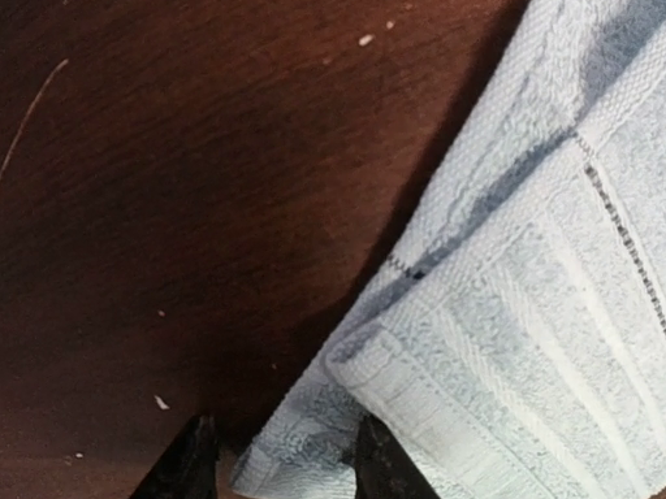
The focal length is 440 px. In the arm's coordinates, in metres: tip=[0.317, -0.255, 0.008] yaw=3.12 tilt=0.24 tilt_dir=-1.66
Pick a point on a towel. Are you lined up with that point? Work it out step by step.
Towel: at (511, 341)
Where the gripper would land: (286, 437)
Error right in the image ≈ 0.050 m
Error up in the image ≈ 0.025 m
Image right, in the arm's axes = (cos(yaw), sin(yaw)) = (cos(3.12), sin(3.12)) = (-1.000, 0.022)
Image up, in the arm's axes = (-sin(yaw), cos(yaw)) = (-0.022, -1.000)
Move = error right * image right + error up * image up = 0.050 * (-1.000, 0.022) + 0.025 * (-0.022, -1.000) = (-0.051, -0.024) m
Target = tip + move = (0.317, -0.255) + (-0.051, -0.024) = (0.266, -0.279) m
Length of the move = sqrt((-0.051)^2 + (-0.024)^2) = 0.056 m
Lined up (within 0.02 m)? 0.056 >= 0.02, so no
